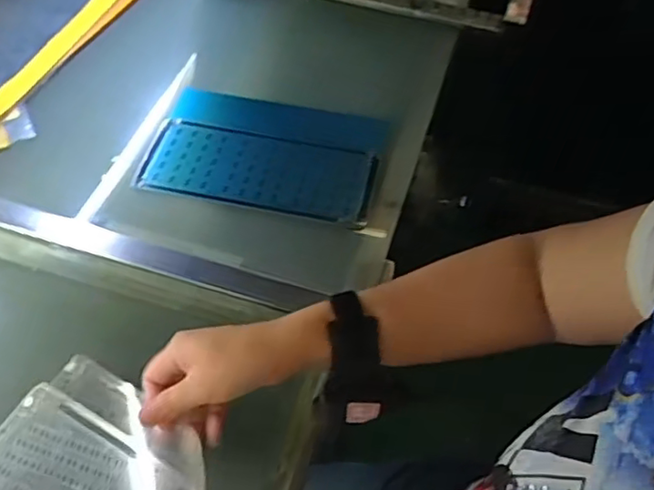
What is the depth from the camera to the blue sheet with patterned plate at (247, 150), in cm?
73.9
